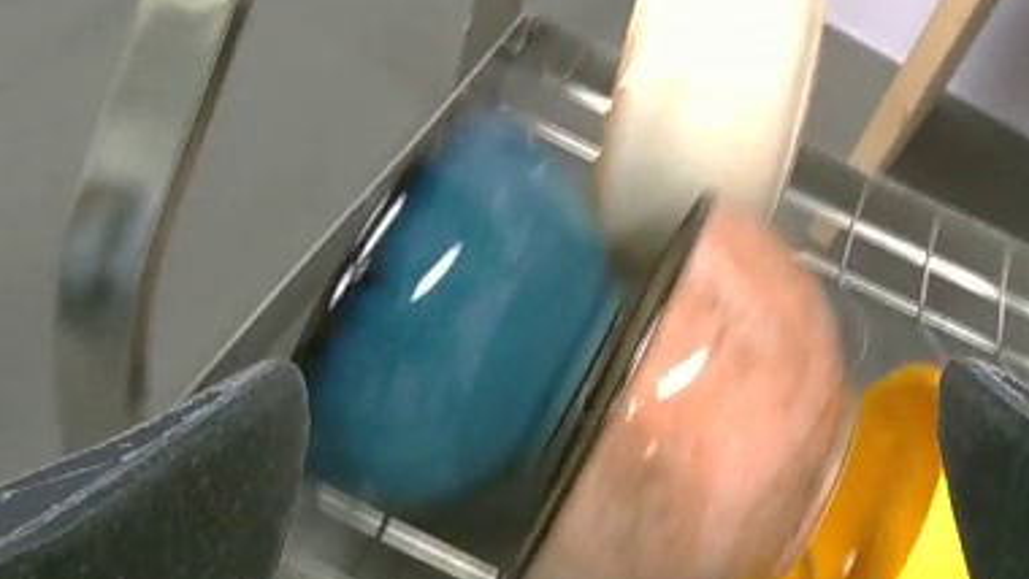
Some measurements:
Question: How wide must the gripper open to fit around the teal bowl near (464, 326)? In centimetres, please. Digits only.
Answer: 7.0

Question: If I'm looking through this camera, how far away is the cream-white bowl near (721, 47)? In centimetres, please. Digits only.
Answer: 33.6

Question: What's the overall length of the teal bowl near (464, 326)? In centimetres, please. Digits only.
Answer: 11.0

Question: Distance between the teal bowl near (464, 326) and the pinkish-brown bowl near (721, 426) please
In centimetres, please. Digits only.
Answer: 6.9

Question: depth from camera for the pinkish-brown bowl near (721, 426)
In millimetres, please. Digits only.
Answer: 254

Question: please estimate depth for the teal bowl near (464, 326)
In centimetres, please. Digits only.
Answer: 26.8

